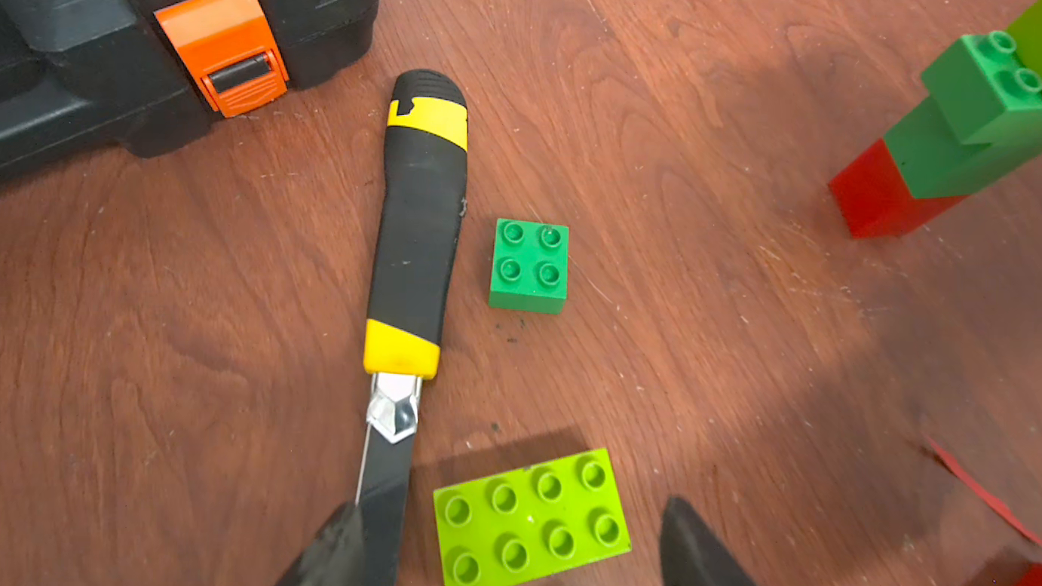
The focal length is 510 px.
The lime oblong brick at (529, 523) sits 17.0 centimeters from the camera.
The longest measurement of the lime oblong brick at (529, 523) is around 6.3 centimeters.
